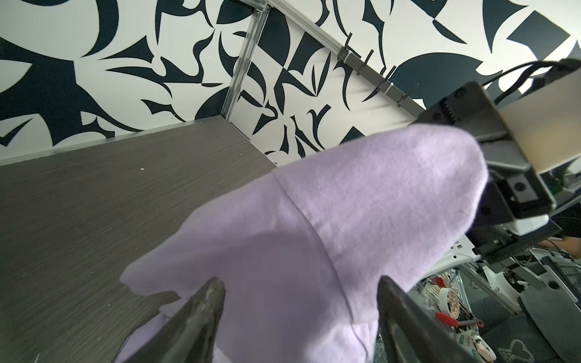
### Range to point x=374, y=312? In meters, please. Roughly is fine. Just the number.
0.10

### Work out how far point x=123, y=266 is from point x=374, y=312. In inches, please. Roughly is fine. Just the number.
18

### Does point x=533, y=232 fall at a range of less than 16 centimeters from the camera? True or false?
false

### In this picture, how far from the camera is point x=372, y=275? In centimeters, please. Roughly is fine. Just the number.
10

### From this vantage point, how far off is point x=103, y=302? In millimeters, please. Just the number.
331

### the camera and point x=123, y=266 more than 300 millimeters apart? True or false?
true

